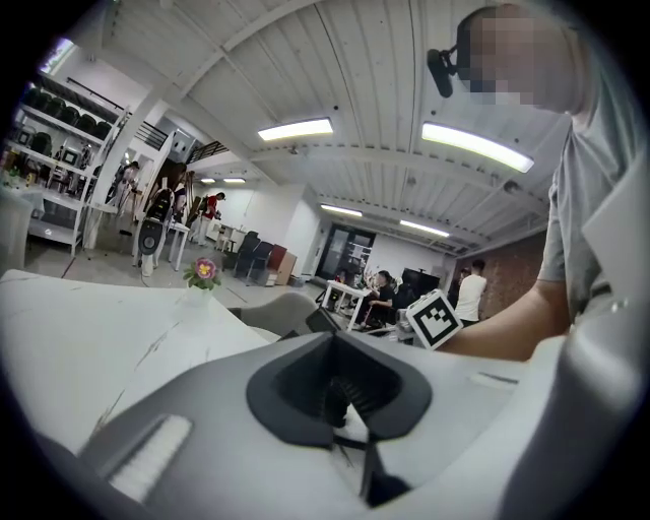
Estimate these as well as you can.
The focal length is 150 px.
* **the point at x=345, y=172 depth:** 298 cm.
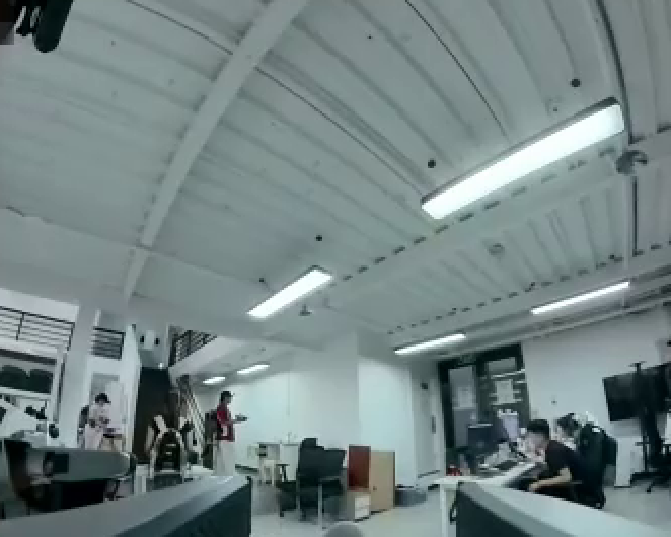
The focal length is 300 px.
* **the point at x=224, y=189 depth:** 229 cm.
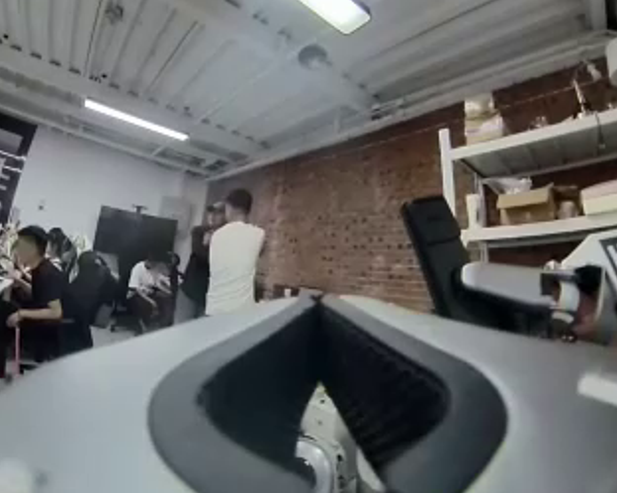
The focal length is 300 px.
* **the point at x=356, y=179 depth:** 284 cm.
